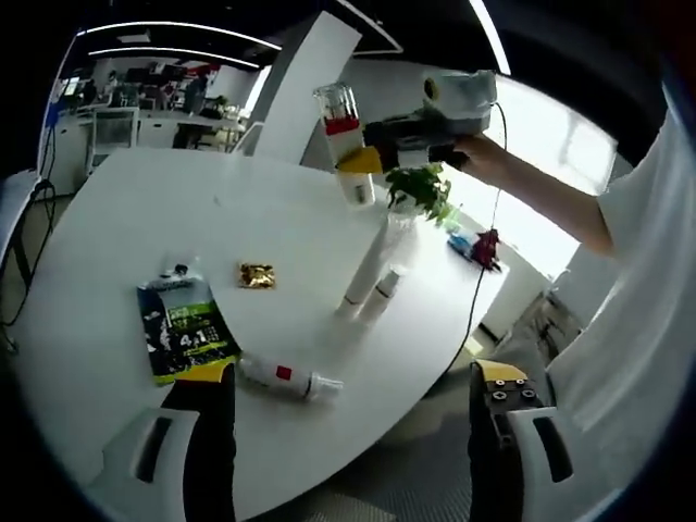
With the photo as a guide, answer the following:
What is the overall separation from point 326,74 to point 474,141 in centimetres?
309.7

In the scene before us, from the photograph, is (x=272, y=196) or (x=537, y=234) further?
(x=537, y=234)

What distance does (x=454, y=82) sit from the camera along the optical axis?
6.39 inches

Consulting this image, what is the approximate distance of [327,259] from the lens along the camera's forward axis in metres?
0.510

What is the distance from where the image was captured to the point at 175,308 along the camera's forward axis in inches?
9.14

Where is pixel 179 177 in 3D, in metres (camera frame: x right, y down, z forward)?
(-0.529, -0.255, 0.525)

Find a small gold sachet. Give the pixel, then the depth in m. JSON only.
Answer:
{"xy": [257, 275], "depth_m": 0.364}

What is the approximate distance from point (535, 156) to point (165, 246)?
9.344ft

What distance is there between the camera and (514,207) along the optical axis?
1949 millimetres

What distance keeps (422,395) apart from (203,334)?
0.315m

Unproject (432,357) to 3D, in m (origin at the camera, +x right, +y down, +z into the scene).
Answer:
(0.145, 0.175, 0.379)

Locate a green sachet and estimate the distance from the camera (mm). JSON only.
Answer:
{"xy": [185, 332], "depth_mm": 217}

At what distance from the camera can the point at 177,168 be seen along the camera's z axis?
570 millimetres

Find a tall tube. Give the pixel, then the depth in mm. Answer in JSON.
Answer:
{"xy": [364, 272], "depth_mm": 338}

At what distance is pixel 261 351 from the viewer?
0.256 m

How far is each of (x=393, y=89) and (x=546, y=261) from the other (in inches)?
115.07

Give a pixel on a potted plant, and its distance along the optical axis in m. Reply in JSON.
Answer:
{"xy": [419, 190], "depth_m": 1.027}

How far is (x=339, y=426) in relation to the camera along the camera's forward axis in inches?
8.41

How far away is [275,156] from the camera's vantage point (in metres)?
2.708

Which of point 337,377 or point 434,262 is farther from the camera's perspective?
point 434,262

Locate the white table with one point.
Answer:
(131,228)

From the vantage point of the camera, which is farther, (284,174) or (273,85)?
(273,85)
